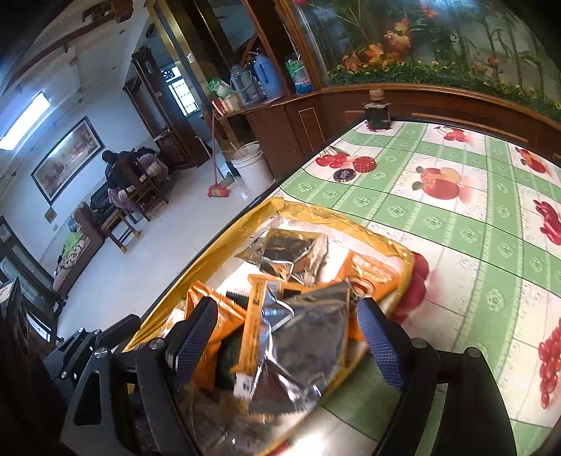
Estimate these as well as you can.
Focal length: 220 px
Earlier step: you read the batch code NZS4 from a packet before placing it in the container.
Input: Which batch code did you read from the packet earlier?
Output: The batch code you read was NZS4.
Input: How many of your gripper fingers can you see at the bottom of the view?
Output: Two gripper fingers are visible.
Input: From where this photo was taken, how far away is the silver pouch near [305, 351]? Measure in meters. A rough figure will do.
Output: 0.13 meters
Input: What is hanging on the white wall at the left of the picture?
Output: A framed picture
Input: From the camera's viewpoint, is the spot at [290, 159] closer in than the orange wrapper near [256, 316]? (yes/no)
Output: No
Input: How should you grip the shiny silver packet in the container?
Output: Gently, so it doesn't tear or get crushed
